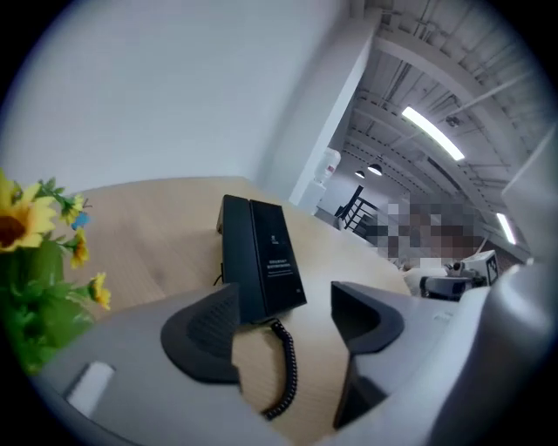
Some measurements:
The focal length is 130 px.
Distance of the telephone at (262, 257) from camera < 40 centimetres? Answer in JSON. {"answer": true}
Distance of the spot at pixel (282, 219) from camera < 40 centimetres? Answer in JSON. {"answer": true}
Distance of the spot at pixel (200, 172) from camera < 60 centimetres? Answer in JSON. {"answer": true}
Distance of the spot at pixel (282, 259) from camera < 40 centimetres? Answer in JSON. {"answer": true}
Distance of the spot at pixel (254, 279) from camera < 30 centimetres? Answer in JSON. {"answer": true}
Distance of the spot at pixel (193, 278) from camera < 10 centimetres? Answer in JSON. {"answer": false}
